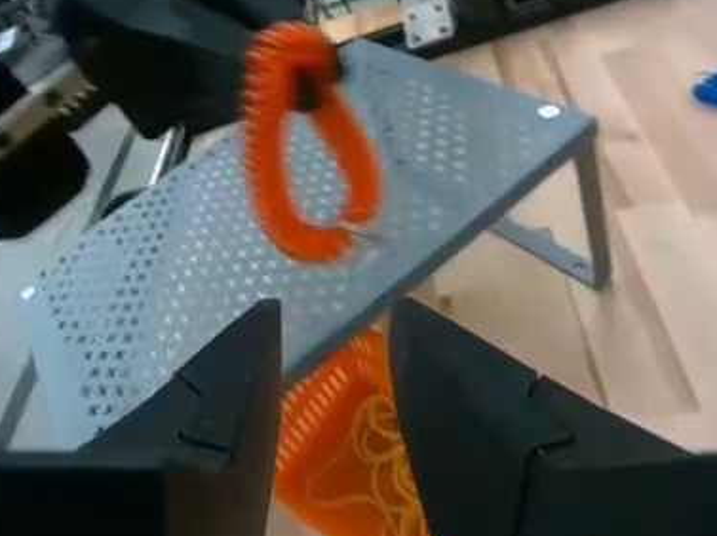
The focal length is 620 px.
Question: Along the gripper's pointing direction, would the orange bin located at [345, 485] lie beyond a 0.1m advance?
Options: No | Yes
Answer: Yes

Question: What two moves in the plane perpendicular to the gripper's axis would put the TCP in line with the orange bin located at [345, 485]?
Options: 0.03m to the left; 0.22m up | 0.03m to the left; 0.22m down | 0.03m to the right; 0.22m up | 0.03m to the right; 0.22m down
Answer: 0.03m to the right; 0.22m down

